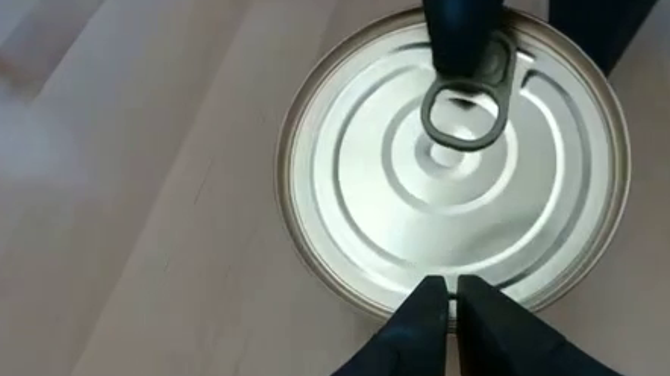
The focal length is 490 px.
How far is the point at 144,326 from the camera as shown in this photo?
0.518 feet

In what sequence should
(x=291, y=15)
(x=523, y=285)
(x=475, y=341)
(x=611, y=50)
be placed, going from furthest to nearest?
(x=291, y=15) → (x=611, y=50) → (x=523, y=285) → (x=475, y=341)

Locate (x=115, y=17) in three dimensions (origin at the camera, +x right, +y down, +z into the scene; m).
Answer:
(-0.101, -0.079, 0.245)

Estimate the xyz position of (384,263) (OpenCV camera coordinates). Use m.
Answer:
(0.011, 0.017, 0.108)

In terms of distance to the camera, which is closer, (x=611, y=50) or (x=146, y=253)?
(x=611, y=50)

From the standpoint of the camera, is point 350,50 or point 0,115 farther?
point 0,115

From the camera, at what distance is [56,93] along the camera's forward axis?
0.23m

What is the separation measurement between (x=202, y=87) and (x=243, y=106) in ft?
0.08

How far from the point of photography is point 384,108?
0.12 m

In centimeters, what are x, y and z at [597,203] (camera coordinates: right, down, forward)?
(5.8, 0.3, 10.2)

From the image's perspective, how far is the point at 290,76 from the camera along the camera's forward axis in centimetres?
19.7

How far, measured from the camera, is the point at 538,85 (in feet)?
0.36

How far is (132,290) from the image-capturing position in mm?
166

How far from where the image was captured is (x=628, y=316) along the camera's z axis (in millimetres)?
120

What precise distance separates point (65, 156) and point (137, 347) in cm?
9.1

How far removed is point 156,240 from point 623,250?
0.486 feet

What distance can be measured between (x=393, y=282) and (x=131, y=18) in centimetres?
19.8

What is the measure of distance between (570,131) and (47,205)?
0.18 metres

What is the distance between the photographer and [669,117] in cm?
14.5

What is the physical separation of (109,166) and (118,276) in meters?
0.05

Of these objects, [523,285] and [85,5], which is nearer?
[523,285]

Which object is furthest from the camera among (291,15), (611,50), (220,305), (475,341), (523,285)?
(291,15)

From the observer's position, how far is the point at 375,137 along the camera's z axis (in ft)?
0.37
